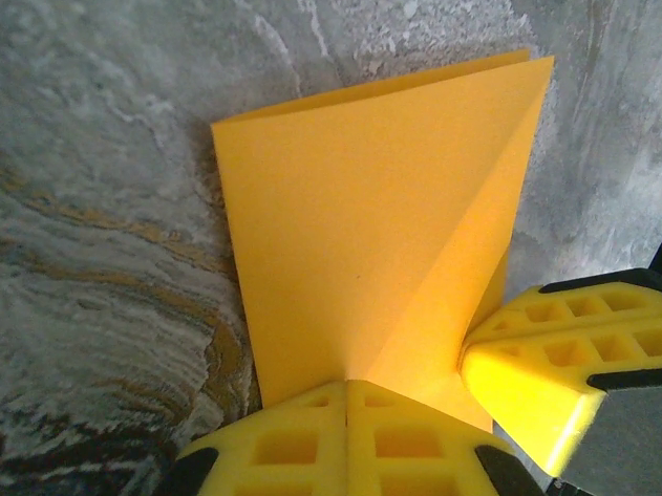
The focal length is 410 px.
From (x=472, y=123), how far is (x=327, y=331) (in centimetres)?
5.8

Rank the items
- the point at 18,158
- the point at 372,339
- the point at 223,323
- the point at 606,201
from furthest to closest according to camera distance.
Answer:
the point at 606,201, the point at 372,339, the point at 223,323, the point at 18,158

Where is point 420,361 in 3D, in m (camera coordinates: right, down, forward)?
(0.025, 0.031, 0.113)

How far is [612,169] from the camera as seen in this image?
0.21 meters

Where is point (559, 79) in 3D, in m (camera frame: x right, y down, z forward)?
(0.073, -0.054, 0.130)

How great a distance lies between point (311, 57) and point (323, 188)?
0.067ft

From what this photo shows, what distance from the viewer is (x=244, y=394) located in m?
0.07

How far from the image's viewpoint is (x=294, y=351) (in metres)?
0.08

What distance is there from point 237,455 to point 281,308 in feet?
0.08

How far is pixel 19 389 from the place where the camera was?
48mm

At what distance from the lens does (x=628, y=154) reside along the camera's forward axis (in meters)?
0.22

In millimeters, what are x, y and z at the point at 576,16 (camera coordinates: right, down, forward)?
(76, -72, 125)

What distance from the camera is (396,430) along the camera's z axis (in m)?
0.07

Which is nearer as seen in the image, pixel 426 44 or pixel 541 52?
pixel 426 44

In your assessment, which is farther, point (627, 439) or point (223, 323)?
point (627, 439)

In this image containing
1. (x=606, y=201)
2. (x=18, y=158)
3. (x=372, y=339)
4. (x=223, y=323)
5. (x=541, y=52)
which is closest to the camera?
(x=18, y=158)

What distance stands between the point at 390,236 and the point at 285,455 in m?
0.05

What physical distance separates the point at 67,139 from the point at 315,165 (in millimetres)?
34

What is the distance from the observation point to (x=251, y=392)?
7.4 centimetres

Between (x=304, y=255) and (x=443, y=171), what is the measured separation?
4.2 cm

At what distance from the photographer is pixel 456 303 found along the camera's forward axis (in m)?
0.12

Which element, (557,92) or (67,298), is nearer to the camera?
(67,298)

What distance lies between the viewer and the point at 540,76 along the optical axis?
11.3cm
